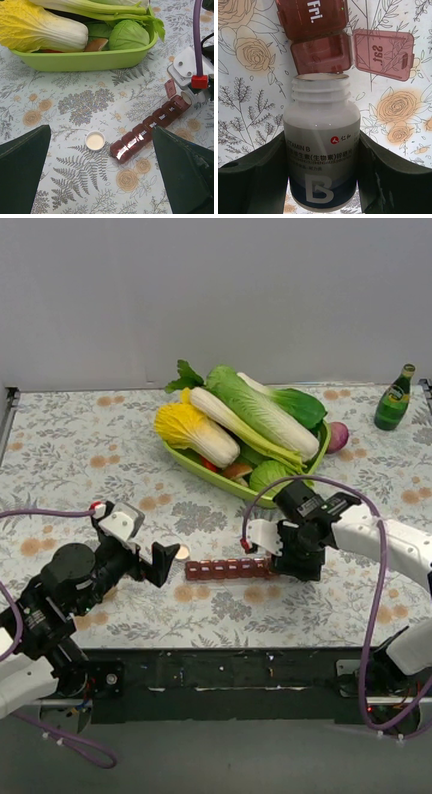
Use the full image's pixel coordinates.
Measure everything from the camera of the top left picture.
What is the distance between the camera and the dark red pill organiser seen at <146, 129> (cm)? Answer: 34.4 centimetres
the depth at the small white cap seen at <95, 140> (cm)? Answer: 35.6 centimetres
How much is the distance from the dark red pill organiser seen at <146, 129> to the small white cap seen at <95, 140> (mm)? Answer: 105 millimetres
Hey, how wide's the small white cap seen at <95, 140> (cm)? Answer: 4.1 centimetres
